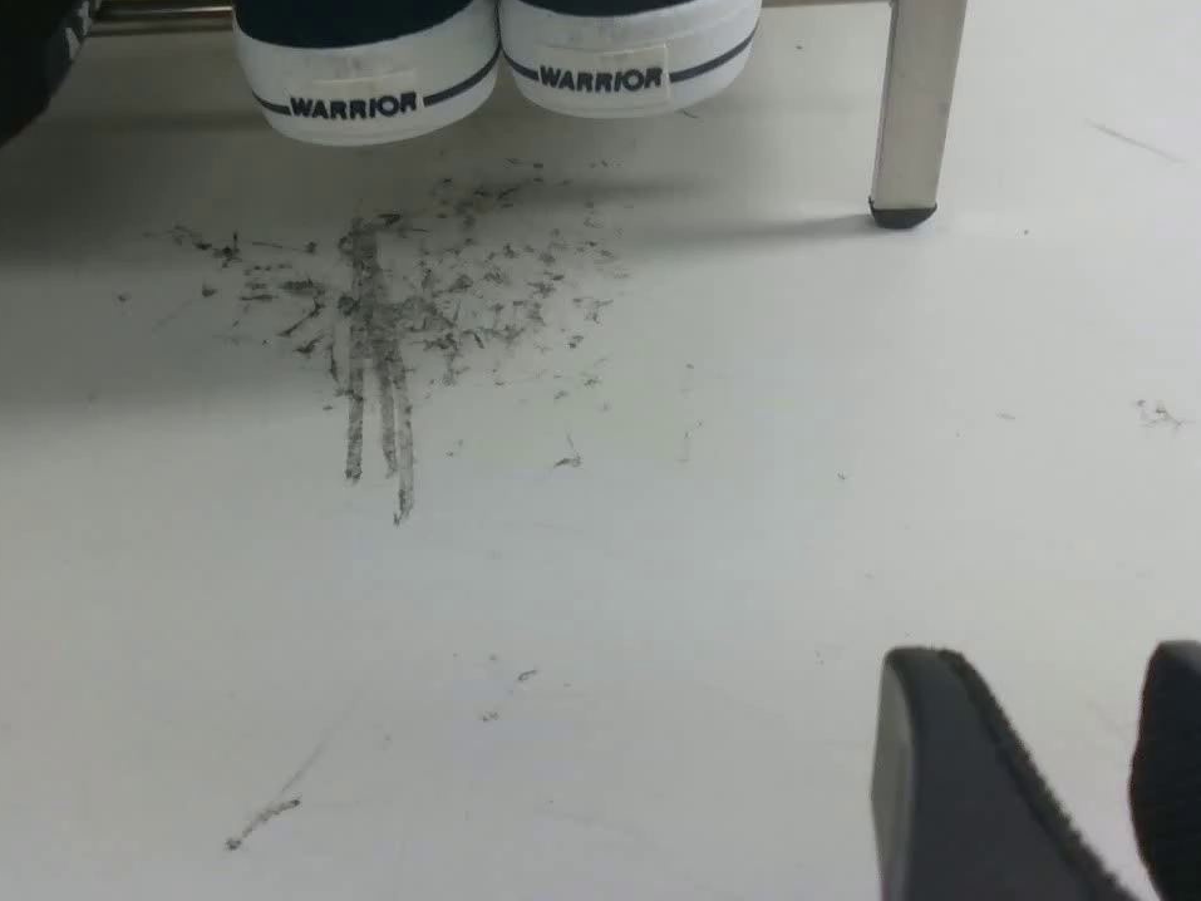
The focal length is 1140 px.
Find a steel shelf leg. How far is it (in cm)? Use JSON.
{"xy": [912, 112], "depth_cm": 35.8}
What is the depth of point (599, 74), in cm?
30.0
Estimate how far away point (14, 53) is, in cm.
32.3
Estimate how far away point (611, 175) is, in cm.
42.0
